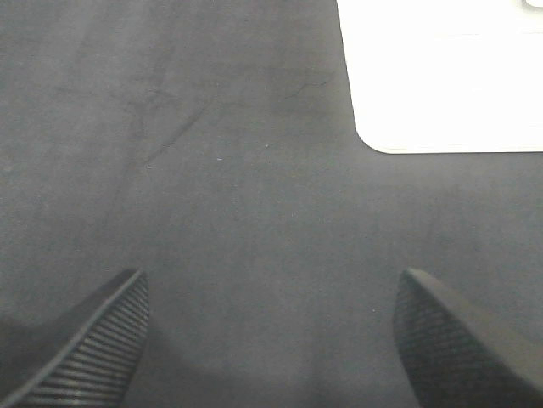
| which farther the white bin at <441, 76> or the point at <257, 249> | white bin at <441, 76> |
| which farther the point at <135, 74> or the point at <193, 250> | point at <135, 74> |
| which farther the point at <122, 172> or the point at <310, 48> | point at <310, 48> |
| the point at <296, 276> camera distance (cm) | 34.3 |
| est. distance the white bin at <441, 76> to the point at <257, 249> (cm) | 28.4 |
